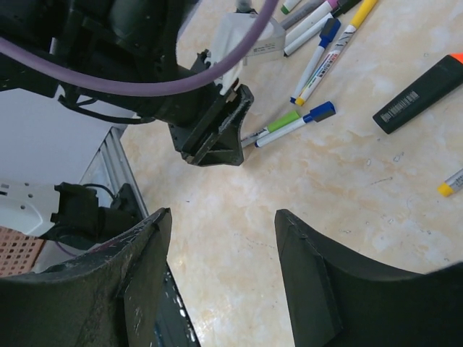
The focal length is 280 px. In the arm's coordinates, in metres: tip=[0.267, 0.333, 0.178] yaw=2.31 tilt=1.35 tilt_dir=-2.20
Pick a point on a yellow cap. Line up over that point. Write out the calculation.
Yellow cap: pixel (444, 188)
Going straight down, the gripper lands at: (341, 249)
Error right in the image ≈ 0.090 m
Error up in the image ≈ 0.036 m
Image right, in the arm's axes = (cos(yaw), sin(yaw)) = (cos(2.31), sin(2.31)) = (-0.674, 0.739)
Image up, in the arm's axes = (-sin(yaw), cos(yaw)) = (-0.739, -0.674)
Move = error right × image right + error up × image up = 0.090 × (-0.674, 0.739) + 0.036 × (-0.739, -0.674) = (-0.087, 0.042) m
Target = tip + move = (0.267, 0.333) + (-0.087, 0.042) = (0.180, 0.375) m
Distance to move = √((-0.087)² + 0.042²) = 0.097 m
Already lined up (within 0.02 m)? 0.097 ≥ 0.02, so no
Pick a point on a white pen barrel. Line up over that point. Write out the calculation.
White pen barrel: pixel (298, 123)
Going straight down, the gripper lands at: (341, 249)
Error right in the image ≈ -0.023 m
Error up in the image ≈ 0.140 m
Image right, in the arm's axes = (cos(yaw), sin(yaw)) = (cos(2.31), sin(2.31)) = (-0.674, 0.739)
Image up, in the arm's axes = (-sin(yaw), cos(yaw)) = (-0.739, -0.674)
Move = error right × image right + error up × image up = -0.023 × (-0.674, 0.739) + 0.140 × (-0.739, -0.674) = (-0.088, -0.111) m
Target = tip + move = (0.267, 0.333) + (-0.088, -0.111) = (0.179, 0.222) m
Distance to move = √((-0.088)² + (-0.111)²) = 0.142 m
Already lined up (within 0.02 m)? 0.142 ≥ 0.02, so no
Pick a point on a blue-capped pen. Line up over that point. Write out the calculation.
Blue-capped pen: pixel (331, 27)
Going straight down, the gripper lands at: (341, 249)
Error right in the image ≈ 0.034 m, after correcting for the viewing angle (in raw pixels, the point is left of the landing spot)
Error up in the image ≈ 0.241 m
Image right, in the arm's axes = (cos(yaw), sin(yaw)) = (cos(2.31), sin(2.31)) = (-0.674, 0.739)
Image up, in the arm's axes = (-sin(yaw), cos(yaw)) = (-0.739, -0.674)
Move = error right × image right + error up × image up = 0.034 × (-0.674, 0.739) + 0.241 × (-0.739, -0.674) = (-0.201, -0.137) m
Target = tip + move = (0.267, 0.333) + (-0.201, -0.137) = (0.066, 0.196) m
Distance to move = √((-0.201)² + (-0.137)²) = 0.243 m
Already lined up (within 0.02 m)? 0.243 ≥ 0.02, so no
